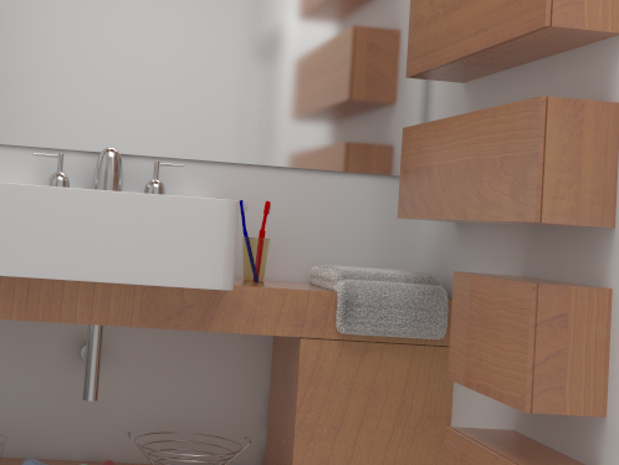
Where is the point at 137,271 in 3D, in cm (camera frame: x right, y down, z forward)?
(-41, 9, 261)

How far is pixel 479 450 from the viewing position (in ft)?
7.80

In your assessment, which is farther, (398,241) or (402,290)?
(398,241)

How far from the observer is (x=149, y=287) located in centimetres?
281

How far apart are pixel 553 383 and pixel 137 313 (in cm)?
109

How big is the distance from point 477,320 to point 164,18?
1335 mm

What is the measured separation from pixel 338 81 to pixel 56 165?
2.84 ft

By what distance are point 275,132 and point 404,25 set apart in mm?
513

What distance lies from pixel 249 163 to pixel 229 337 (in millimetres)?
508

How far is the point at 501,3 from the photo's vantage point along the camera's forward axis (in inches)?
93.8

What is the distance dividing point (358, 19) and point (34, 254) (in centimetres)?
128

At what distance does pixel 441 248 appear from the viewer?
3134 mm

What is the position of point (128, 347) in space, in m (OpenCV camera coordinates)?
(-0.52, 0.33, 3.15)

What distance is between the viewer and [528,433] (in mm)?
2537

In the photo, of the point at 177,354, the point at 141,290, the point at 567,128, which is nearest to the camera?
the point at 567,128

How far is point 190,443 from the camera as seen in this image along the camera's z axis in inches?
126

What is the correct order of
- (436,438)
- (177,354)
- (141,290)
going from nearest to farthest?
(141,290) → (436,438) → (177,354)

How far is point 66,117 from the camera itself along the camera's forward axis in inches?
122

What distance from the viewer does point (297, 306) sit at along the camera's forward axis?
290 centimetres

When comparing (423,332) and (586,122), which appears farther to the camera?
(423,332)

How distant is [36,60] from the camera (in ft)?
10.1

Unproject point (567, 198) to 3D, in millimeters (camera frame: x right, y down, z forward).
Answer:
(494, -68, 2182)

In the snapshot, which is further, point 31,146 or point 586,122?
point 31,146
